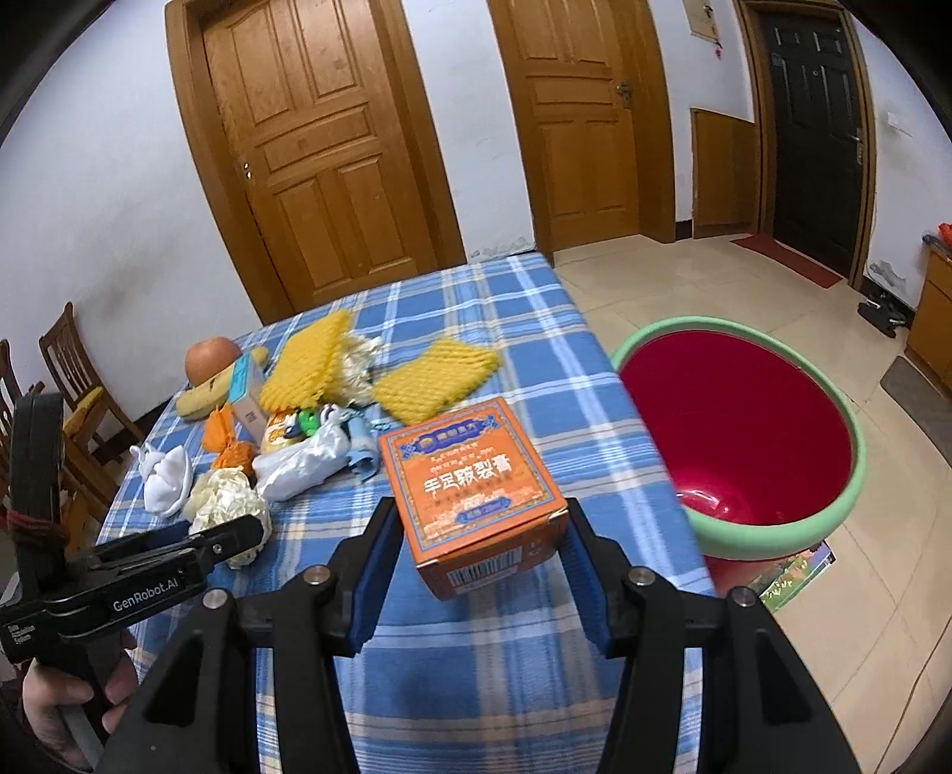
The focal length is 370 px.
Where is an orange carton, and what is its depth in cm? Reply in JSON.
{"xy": [481, 506], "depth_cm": 9.6}
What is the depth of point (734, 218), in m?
1.834
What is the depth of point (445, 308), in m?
0.374
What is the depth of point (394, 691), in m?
0.129
